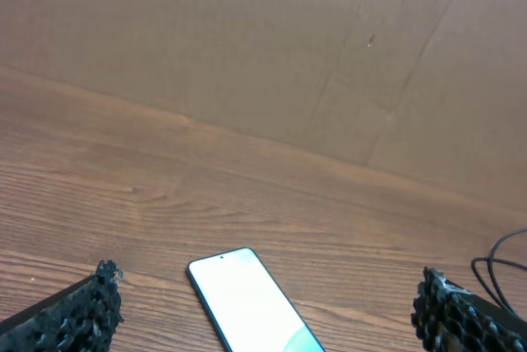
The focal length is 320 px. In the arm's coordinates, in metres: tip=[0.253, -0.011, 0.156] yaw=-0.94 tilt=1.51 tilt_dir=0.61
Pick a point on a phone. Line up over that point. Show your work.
Phone: at (259, 324)
Where the gripper would land: below the picture
Error right in the picture: about 0.046 m
Error up in the picture: about 0.107 m
Picture right, in the arm's axes = (cos(yaw), sin(yaw)) = (cos(-0.94), sin(-0.94)) = (0.590, -0.808)
Picture up, in the arm's axes = (-sin(yaw), cos(yaw)) = (0.808, 0.590)
Move = error right * picture right + error up * picture up = 0.046 * (0.590, -0.808) + 0.107 * (0.808, 0.590) = (0.114, 0.026) m
Target = tip + move = (0.253, -0.011) + (0.114, 0.026) = (0.367, 0.015) m
Length of the move = sqrt(0.114^2 + 0.026^2) = 0.117 m
Lined up already (within 0.02 m)? 0.117 >= 0.02, so no
